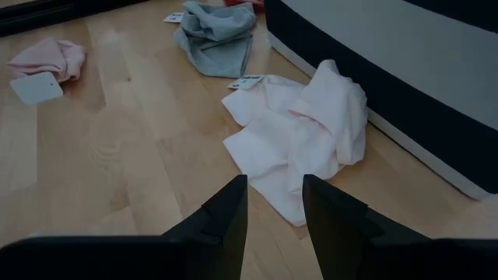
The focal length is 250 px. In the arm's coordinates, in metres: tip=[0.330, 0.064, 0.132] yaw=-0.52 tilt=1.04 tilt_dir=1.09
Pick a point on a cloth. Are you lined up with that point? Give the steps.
Cloth: at (299, 139)
Going straight down, the gripper lands at: (274, 262)
Error right in the image ~ 0.029 m
Error up in the image ~ 0.095 m
Image right, in the arm's axes = (cos(yaw), sin(yaw)) = (cos(-0.52), sin(-0.52)) = (0.868, -0.497)
Image up, in the arm's axes = (-sin(yaw), cos(yaw)) = (0.497, 0.868)
Move = error right * image right + error up * image up = 0.029 * (0.868, -0.497) + 0.095 * (0.497, 0.868) = (0.072, 0.068) m
Goal = tip + move = (0.330, 0.064) + (0.072, 0.068) = (0.402, 0.132) m
Length of the move = sqrt(0.072**2 + 0.068**2) = 0.099 m
Lined up (within 0.02 m)? 0.099 >= 0.02, so no
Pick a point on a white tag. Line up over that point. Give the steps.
White tag: at (244, 82)
Going straight down, the gripper lands at: (274, 262)
Error right in the image ~ -0.028 m
Error up in the image ~ 0.214 m
Image right, in the arm's axes = (cos(yaw), sin(yaw)) = (cos(-0.52), sin(-0.52)) = (0.868, -0.497)
Image up, in the arm's axes = (-sin(yaw), cos(yaw)) = (0.497, 0.868)
Move = error right * image right + error up * image up = -0.028 * (0.868, -0.497) + 0.214 * (0.497, 0.868) = (0.082, 0.200) m
Goal = tip + move = (0.330, 0.064) + (0.082, 0.200) = (0.412, 0.264) m
Length of the move = sqrt(0.082**2 + 0.200**2) = 0.216 m
Already lined up (within 0.02 m)? 0.216 >= 0.02, so no
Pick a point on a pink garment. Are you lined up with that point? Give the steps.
Pink garment: at (56, 57)
Going straight down, the gripper lands at: (274, 262)
Error right in the image ~ -0.304 m
Error up in the image ~ 0.271 m
Image right, in the arm's axes = (cos(yaw), sin(yaw)) = (cos(-0.52), sin(-0.52)) = (0.868, -0.497)
Image up, in the arm's axes = (-sin(yaw), cos(yaw)) = (0.497, 0.868)
Move = error right * image right + error up * image up = -0.304 * (0.868, -0.497) + 0.271 * (0.497, 0.868) = (-0.129, 0.386) m
Goal = tip + move = (0.330, 0.064) + (-0.129, 0.386) = (0.201, 0.450) m
Length of the move = sqrt((-0.129)**2 + 0.386**2) = 0.407 m
Lined up (within 0.02 m)? 0.407 >= 0.02, so no
